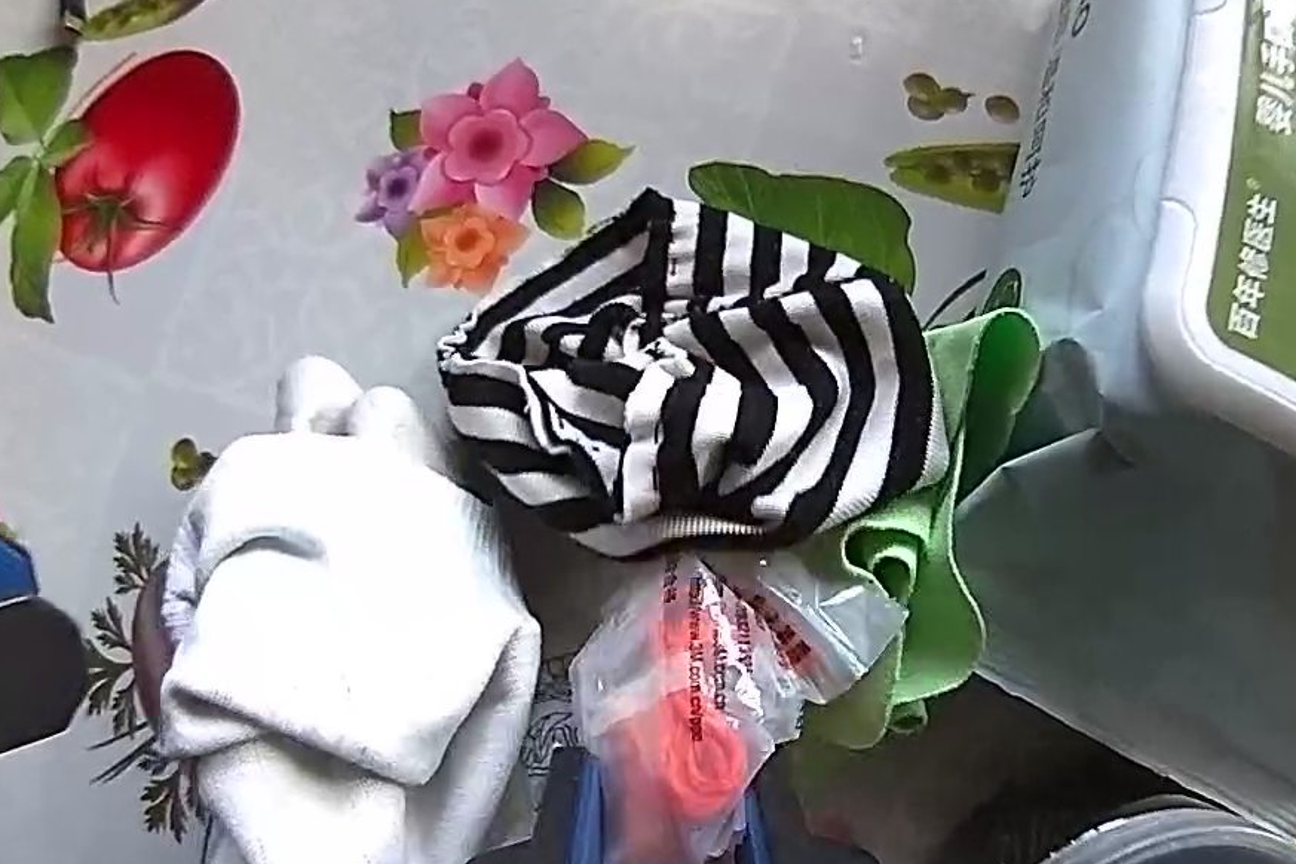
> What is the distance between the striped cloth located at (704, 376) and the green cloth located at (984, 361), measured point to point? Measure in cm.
Just about 4 cm.
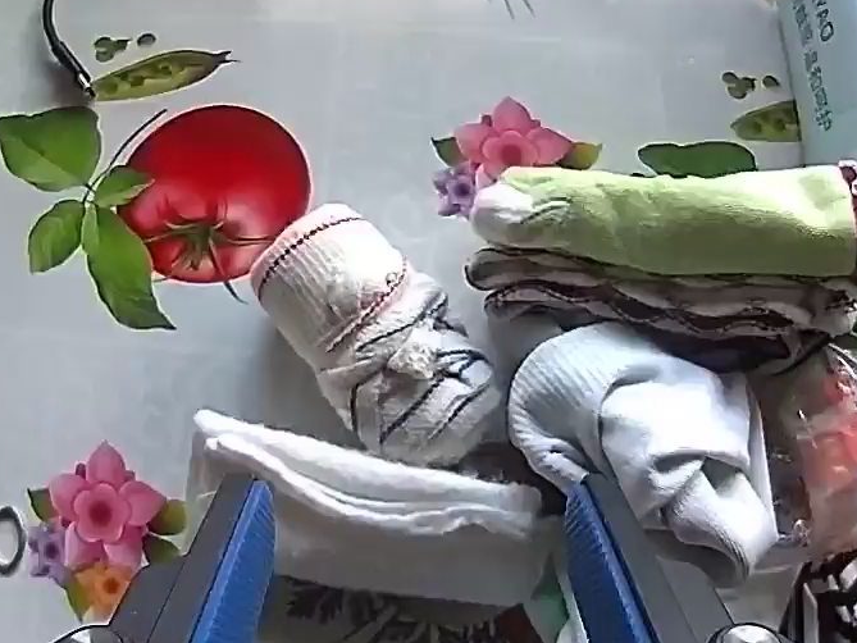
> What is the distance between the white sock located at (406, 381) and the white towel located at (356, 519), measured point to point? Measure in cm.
Just about 4 cm.
